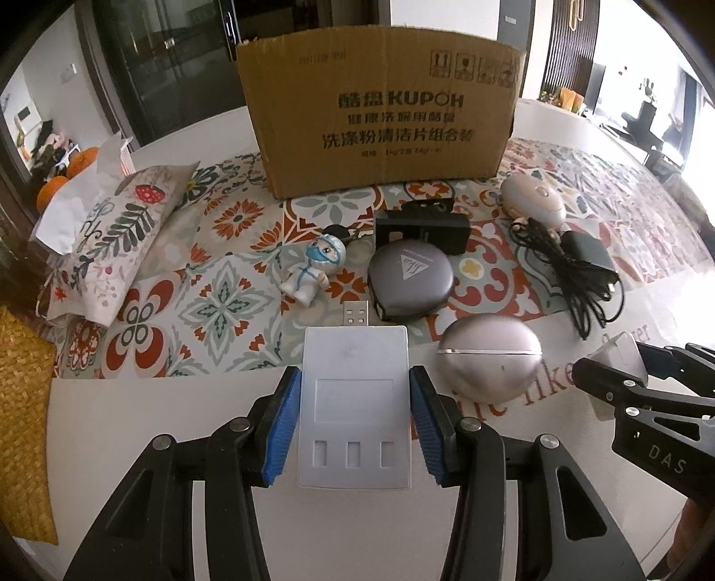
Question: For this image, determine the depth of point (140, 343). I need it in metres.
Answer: 0.174

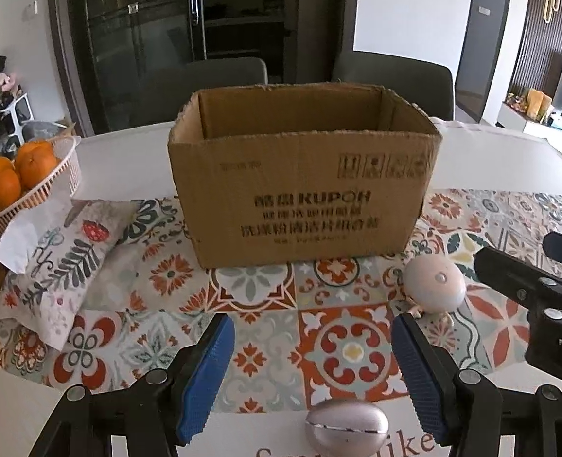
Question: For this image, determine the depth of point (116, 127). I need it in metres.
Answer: 1.569

